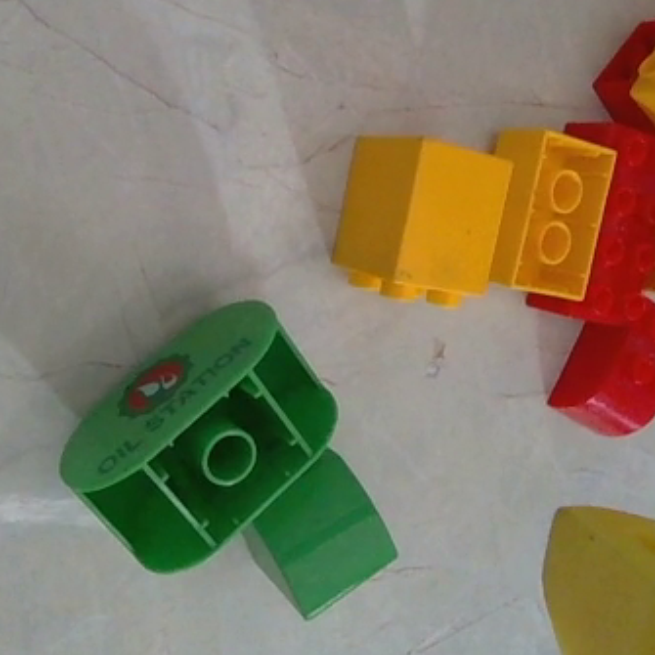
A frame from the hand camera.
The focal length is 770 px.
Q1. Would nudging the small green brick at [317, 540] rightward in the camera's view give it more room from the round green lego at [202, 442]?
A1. yes

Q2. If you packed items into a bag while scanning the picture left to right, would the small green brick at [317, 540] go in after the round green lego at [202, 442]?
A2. yes

